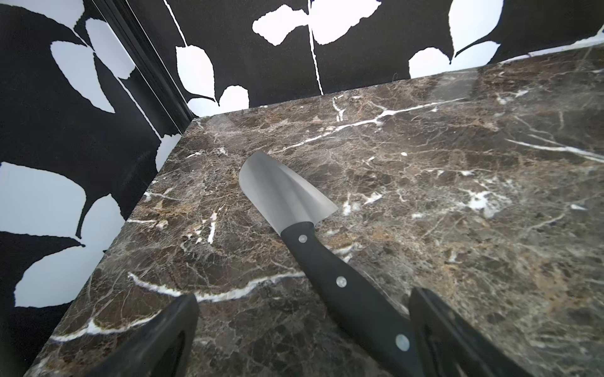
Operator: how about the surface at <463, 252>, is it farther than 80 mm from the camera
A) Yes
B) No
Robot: A
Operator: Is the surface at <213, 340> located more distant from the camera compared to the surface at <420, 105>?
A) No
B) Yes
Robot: A
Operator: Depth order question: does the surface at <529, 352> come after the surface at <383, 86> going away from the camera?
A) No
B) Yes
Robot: A
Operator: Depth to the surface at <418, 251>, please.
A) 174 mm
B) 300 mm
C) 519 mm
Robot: A
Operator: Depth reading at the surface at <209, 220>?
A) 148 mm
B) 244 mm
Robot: B
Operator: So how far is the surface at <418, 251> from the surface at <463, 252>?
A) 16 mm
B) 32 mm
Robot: B
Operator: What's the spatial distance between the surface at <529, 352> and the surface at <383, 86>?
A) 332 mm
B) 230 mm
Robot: A
